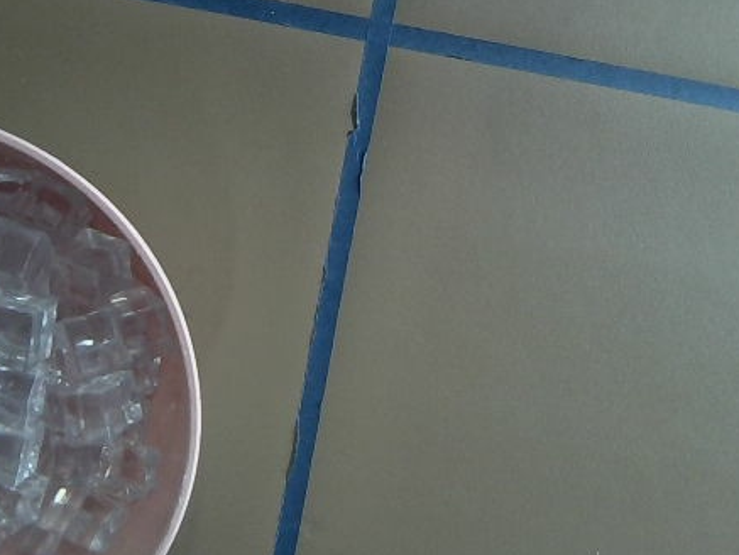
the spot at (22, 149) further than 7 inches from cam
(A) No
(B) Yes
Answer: B
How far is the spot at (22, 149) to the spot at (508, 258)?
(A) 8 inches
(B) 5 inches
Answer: A
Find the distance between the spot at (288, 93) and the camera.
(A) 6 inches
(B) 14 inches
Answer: B
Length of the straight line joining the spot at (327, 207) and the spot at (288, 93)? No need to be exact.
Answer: 2 inches
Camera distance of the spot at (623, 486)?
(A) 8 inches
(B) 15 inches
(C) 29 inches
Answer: B
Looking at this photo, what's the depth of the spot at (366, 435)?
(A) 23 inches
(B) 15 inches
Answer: B
